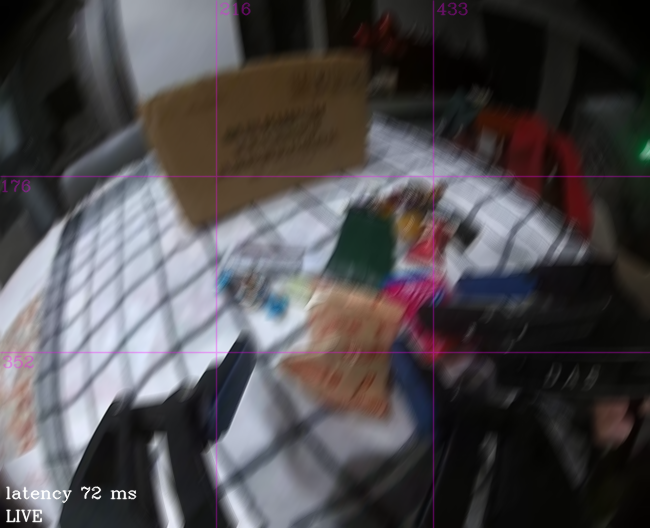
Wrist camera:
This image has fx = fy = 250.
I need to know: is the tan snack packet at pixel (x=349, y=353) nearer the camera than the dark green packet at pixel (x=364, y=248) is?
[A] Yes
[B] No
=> [A]
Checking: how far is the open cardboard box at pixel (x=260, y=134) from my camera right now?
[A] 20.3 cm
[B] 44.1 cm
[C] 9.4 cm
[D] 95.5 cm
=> [A]
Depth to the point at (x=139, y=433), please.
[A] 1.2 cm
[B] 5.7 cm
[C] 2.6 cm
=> [B]
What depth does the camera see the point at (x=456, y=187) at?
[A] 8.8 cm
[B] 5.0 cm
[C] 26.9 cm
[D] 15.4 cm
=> [C]
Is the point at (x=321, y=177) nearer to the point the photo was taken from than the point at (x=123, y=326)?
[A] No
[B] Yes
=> [A]
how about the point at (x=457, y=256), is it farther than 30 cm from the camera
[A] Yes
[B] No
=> [B]
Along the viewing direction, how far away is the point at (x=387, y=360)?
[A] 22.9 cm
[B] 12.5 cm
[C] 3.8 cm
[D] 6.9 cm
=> [B]
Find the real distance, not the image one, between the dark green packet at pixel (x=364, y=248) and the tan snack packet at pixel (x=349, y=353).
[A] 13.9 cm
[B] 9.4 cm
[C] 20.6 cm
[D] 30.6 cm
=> [B]
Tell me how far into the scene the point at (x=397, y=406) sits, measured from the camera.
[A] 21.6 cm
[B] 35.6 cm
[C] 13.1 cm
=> [C]
